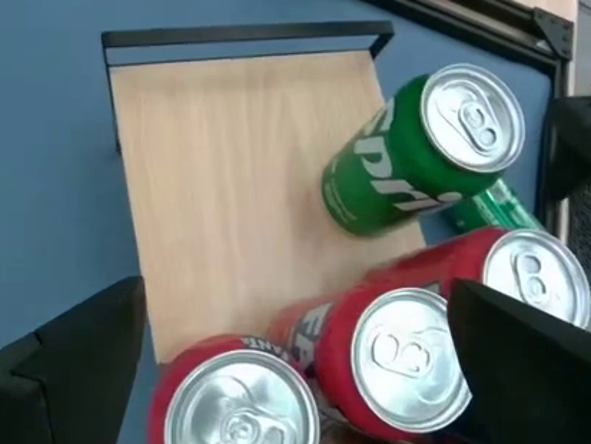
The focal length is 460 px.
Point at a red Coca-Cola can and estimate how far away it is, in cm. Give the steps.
Position in the image: (365, 337)
Edges: (347, 291), (389, 438)
Apparent size = √((389 - 347)² + (438 - 291)²) = 153 px
True size ≈ 5.6 cm
Depth = focal length · true size / apparent size = 460 · 5.6 / 153 = 16.8 cm
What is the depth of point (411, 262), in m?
0.243
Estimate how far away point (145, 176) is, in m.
0.289
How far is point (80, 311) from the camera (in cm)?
8.3
